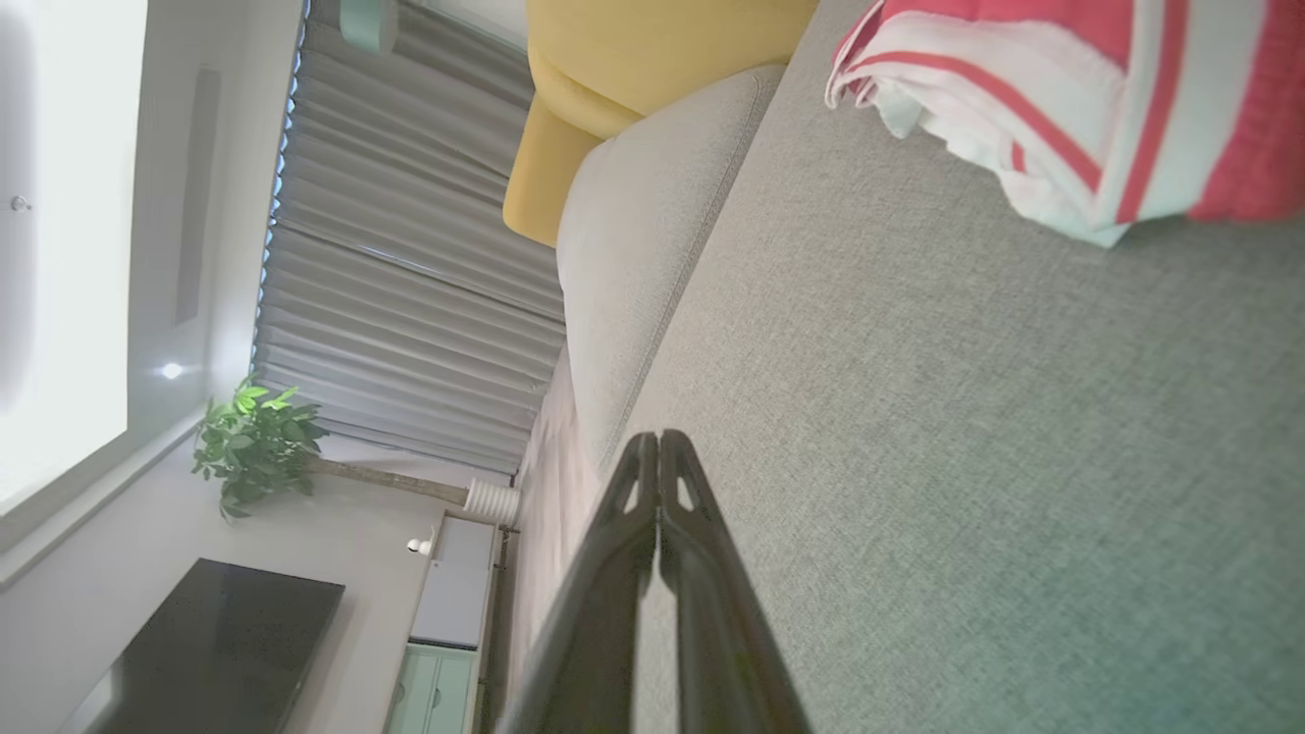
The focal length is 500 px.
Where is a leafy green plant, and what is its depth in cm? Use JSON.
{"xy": [256, 444], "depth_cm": 286.4}
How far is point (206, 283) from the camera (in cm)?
316.8
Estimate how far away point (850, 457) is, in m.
0.174
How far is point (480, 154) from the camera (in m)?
3.198
